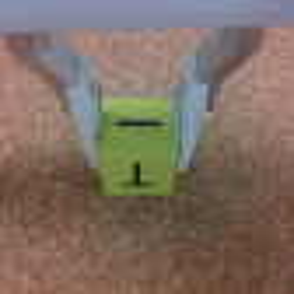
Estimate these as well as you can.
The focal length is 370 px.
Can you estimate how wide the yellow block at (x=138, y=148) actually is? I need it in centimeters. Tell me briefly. roughly 3.5 centimetres
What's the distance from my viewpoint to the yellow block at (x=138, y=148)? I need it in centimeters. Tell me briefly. Its depth is about 16.5 centimetres.
